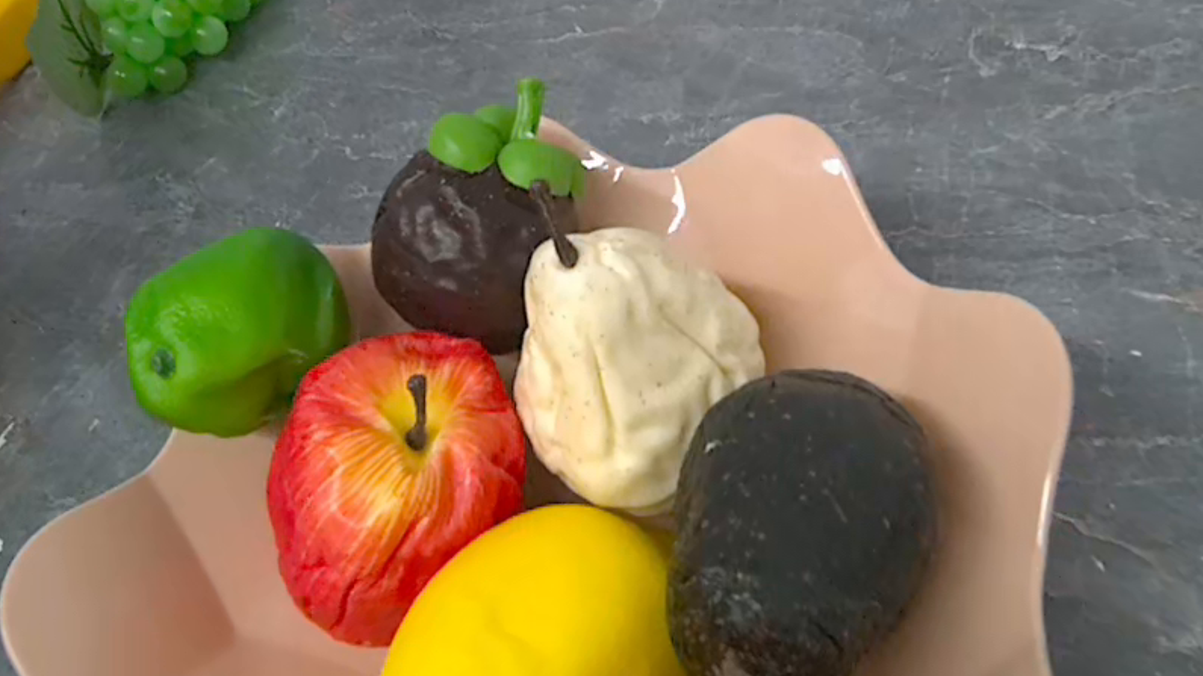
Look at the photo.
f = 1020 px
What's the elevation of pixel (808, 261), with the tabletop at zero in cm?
4.6 cm

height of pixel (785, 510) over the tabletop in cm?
8.5 cm

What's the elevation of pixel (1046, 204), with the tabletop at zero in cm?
0.0 cm

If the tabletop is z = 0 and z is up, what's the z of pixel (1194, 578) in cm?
0.0 cm

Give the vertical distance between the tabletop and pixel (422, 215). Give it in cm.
9.0 cm

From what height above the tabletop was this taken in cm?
26.2 cm

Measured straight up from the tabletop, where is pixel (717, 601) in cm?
8.4 cm

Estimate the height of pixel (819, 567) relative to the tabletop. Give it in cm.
8.2 cm

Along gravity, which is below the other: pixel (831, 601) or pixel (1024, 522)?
pixel (1024, 522)

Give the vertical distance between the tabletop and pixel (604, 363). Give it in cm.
8.2 cm

